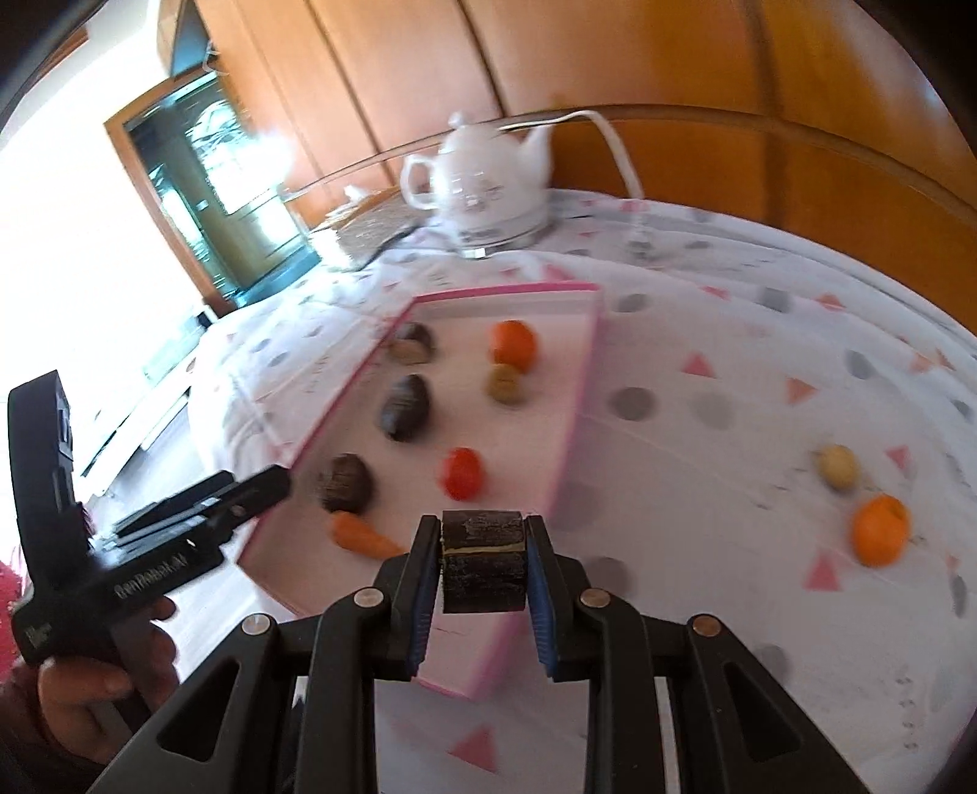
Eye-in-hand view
Input: In an upside-down mirrored copy of this picture, flipped only top to bottom, which half holds the part of the patterned cloth at 748,349: right or left?
[A] right
[B] left
Output: [A]
Input: If the image were rotated 180 degrees, which side would the patterned cloth at 748,349 be on, right or left?
[A] left
[B] right
Output: [A]
